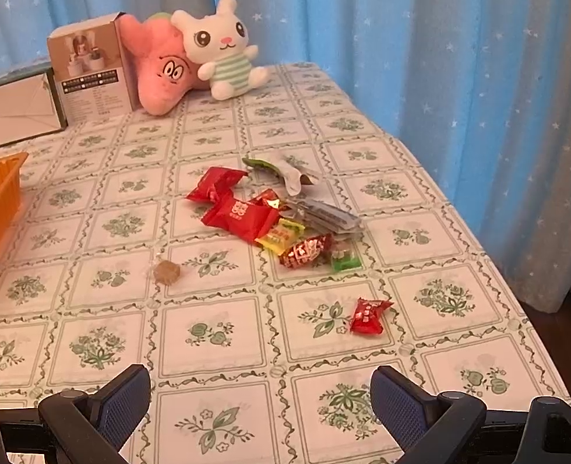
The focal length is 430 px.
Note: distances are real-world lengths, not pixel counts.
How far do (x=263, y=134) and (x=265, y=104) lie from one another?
131 mm

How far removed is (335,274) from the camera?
400 mm

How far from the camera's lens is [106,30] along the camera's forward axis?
673mm

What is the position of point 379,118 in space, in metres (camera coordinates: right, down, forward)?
(0.239, -0.290, 1.070)

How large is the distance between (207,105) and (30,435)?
744 millimetres

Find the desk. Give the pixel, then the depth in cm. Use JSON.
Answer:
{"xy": [215, 424], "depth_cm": 28.4}

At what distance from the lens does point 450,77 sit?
934 mm

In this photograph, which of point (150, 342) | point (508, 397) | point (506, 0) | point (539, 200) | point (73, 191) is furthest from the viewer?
point (539, 200)

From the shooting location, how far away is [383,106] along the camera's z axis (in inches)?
41.48

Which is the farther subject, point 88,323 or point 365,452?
point 88,323

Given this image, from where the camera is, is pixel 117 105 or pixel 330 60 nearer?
pixel 117 105

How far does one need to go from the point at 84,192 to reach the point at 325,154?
0.33m

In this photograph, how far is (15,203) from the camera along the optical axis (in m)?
0.52

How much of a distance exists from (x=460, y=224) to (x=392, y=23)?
67.2 cm

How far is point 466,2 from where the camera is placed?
81.5cm

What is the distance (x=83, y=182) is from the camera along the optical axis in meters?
0.57

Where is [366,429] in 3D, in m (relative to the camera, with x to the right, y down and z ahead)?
(0.058, 0.134, 0.274)

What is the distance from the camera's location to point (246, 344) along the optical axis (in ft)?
1.12
